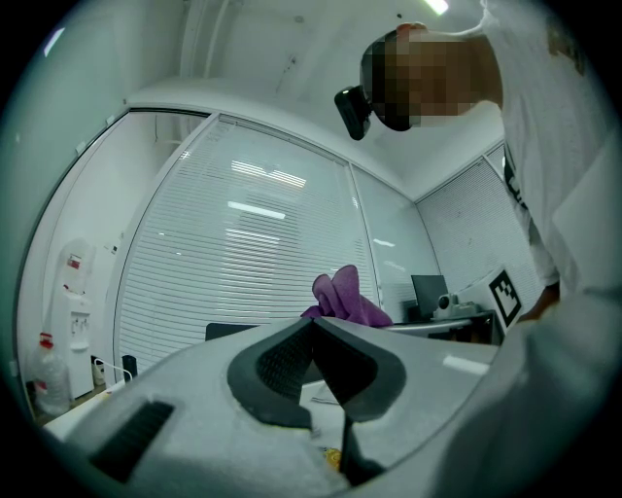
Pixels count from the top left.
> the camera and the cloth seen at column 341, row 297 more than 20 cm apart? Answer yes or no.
No.
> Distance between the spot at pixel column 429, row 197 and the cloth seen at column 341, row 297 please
232.3 cm.
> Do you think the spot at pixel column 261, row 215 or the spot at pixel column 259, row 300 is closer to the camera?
The spot at pixel column 259, row 300.
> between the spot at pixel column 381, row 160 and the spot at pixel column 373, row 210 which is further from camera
The spot at pixel column 381, row 160.
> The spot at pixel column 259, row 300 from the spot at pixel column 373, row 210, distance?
109.3 cm.
